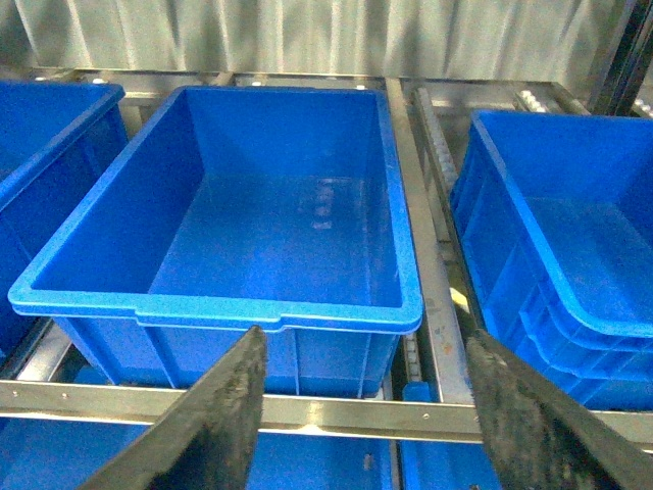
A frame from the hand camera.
Measured from the camera, is the box at (277, 245) farther than pixel (596, 462)? True or false? Answer: True.
Tell me whether pixel (360, 402) is closer to the camera than pixel (242, 197). True or false? Answer: True.
Report the depth value at pixel (639, 169). No need to be exact. Answer: 0.71 meters.
distance camera pixel (614, 207)
No need to be exact. Answer: 0.74 meters.
